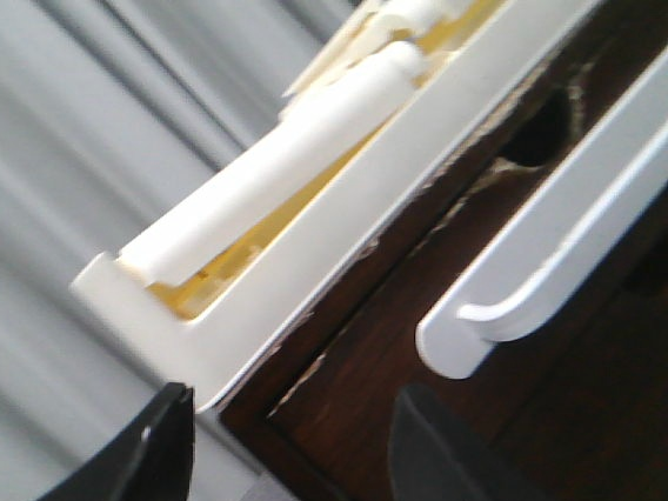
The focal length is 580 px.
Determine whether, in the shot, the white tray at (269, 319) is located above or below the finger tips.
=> The white tray at (269, 319) appears above the finger tips in the shot.
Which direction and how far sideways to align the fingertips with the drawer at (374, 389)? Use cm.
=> Lining my fingers up with the drawer at (374, 389) takes a sideways move of 3.3 centimeters right.
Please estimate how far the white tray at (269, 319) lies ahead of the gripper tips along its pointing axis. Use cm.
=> In the gripper's forward direction, the gap from the tips to the white tray at (269, 319) measures 10.2 centimeters.
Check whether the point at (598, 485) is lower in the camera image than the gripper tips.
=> Yes.
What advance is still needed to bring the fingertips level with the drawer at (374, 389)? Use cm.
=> Only counting the approach direction, the drawer at (374, 389) is forward of the fingertip plane by 9.3 centimeters.
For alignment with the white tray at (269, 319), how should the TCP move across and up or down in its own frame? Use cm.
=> The in-plane displacement from the gripper axis to the white tray at (269, 319) amounts to 0.7 centimeters left and 2.8 centimeters down.
